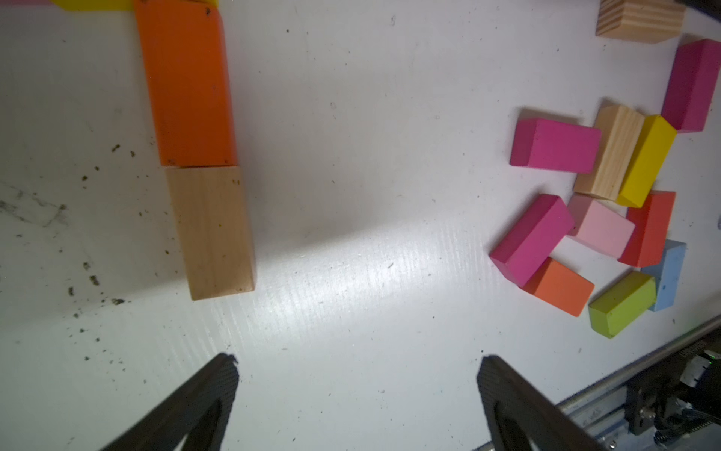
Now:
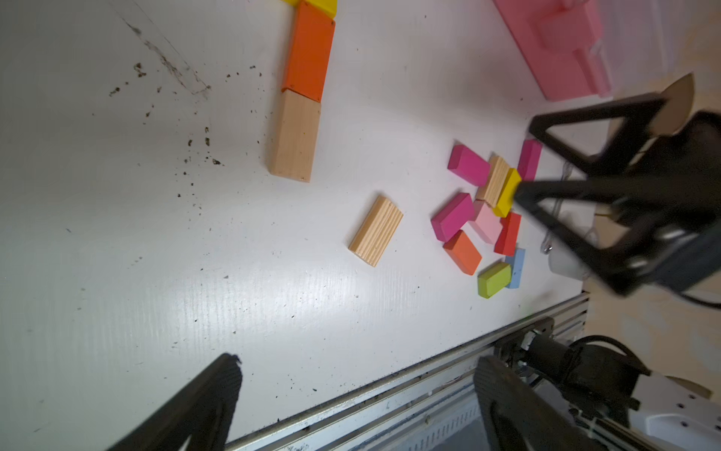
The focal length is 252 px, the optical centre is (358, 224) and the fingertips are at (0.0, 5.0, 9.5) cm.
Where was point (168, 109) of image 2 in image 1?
[20, 261]
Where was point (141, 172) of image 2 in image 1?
[23, 350]
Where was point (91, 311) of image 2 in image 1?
out of view
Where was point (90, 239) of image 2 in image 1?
out of view
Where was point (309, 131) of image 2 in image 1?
[229, 219]
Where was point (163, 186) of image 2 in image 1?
[61, 355]
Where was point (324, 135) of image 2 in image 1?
[269, 199]
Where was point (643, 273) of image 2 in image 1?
out of view
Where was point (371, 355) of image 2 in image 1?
[420, 450]
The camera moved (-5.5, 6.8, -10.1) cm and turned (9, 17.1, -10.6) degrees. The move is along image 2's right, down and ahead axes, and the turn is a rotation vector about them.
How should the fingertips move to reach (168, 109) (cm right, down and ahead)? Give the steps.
In image 1: (20, 261)
Lens distortion: small
Corrected for the turn = (20, 261) rotated by (-9, -17.1, 10.6) degrees = (-375, 222)
Disparity in x = -375 - 168 = -543 px
Pixels from centre = -375 - 358 = -733 px
Depth = (focal length * move right - pixels from centre * move ahead) / disparity = (252 * (-5.5) - (-733) * (-10.1)) / (-543) = (-1386 - 7403.3) / (-543) = -8789.3 / (-543) = 16.2 cm
Right of the camera ≈ -12.3 cm
Down from the camera ≈ -6.9 cm
Offset = (right, down, depth) - fingertips = (-12.3, -6.9, 16.2) - (0.0, 5.0, 9.5) = (-12.3, -11.9, 6.7) cm
Between the fingers? no
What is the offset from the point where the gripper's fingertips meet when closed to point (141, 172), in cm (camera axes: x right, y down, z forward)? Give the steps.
In image 1: (23, 350)
Lens distortion: small
Corrected for the turn = (23, 350) rotated by (-9, -17.1, 10.6) degrees = (-489, 401)
Disparity in x = -489 - 141 = -630 px
Pixels from centre = -489 - 358 = -847 px
Depth = (focal length * move right - pixels from centre * move ahead) / disparity = (252 * (-5.5) - (-847) * (-10.1)) / (-630) = (-1386 - 8554.7) / (-630) = -9940.7 / (-630) = 15.8 cm
Right of the camera ≈ -13.7 cm
Down from the camera ≈ -3.0 cm
Offset = (right, down, depth) - fingertips = (-13.7, -3.0, 15.8) - (0.0, 5.0, 9.5) = (-13.7, -8.0, 6.3) cm
Between the fingers? no
